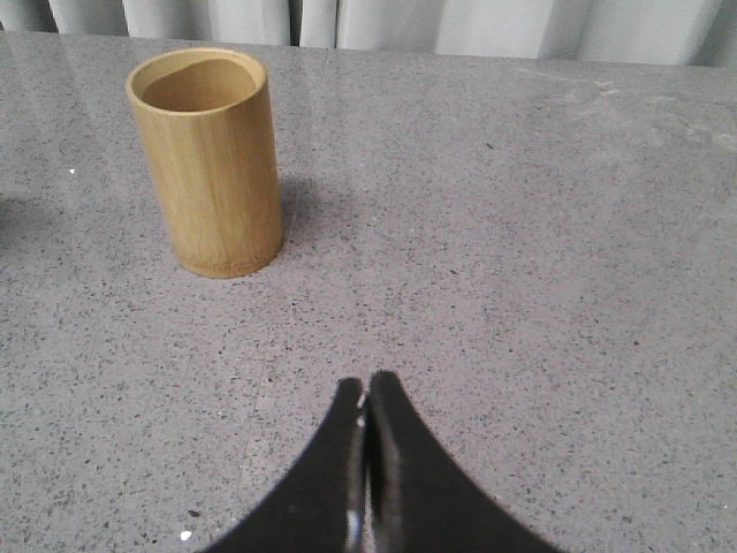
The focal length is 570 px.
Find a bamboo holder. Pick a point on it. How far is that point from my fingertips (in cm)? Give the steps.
Where the fingertips would meet: at (379, 418), depth ≈ 11.7 cm
Bamboo holder: at (234, 239), depth ≈ 37.3 cm
Forward = object depth - fingertip depth = 37.3 - 11.7 = 25.6 cm
Right of the fingertips ≈ -8.9 cm
Down from the fingertips ≈ -4.8 cm
Distance = √(forward² + right² + down²) = √(25.6² + (-8.9)² + (-4.8)²) = 27.5 cm
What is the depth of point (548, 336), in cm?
36.9
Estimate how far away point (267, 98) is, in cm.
34.3
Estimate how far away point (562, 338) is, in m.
0.37
